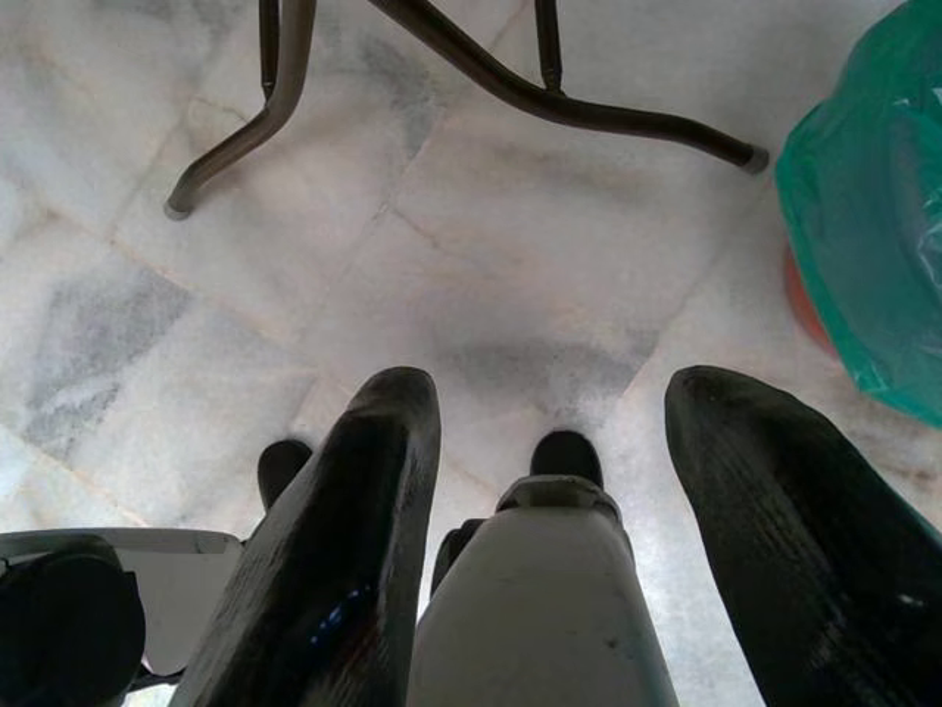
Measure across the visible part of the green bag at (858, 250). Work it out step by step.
Real span ≈ 21.6 cm
Endpoints: (858, 41), (858, 386)
Apparent span = 386 - 41 = 345 px
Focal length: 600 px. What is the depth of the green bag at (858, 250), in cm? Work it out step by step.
Depth = focal length · real span / apparent span = 600 · 21.6 / 345 = 37.6 cm
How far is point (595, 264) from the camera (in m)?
0.610
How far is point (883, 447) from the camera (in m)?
0.565
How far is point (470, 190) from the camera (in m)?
0.634
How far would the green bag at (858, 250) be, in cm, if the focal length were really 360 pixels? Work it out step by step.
Depth = focal length · real span / apparent span = 360 · 21.6 / 345 = 22.5 cm
